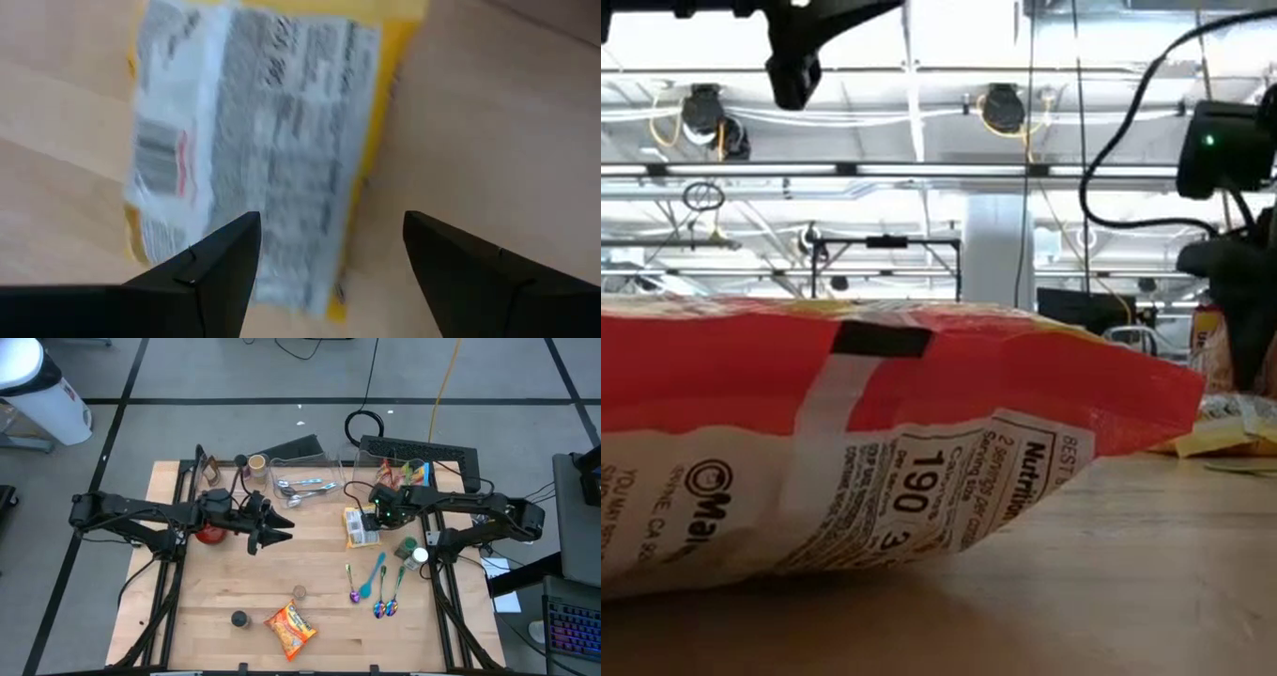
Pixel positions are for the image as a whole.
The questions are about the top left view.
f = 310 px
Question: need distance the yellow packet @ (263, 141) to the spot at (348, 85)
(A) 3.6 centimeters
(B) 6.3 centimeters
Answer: (A)

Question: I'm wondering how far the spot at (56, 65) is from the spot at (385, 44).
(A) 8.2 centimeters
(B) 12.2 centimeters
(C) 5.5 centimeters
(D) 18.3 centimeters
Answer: (D)

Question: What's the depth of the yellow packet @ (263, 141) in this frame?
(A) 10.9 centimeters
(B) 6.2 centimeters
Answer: (A)

